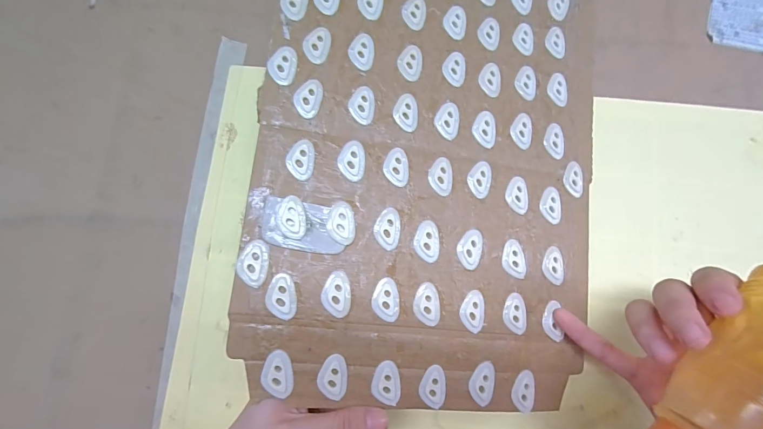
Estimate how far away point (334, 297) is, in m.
0.22
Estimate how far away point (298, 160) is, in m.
0.22
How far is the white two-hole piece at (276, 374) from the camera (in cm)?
20.8
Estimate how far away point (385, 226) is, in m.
0.23
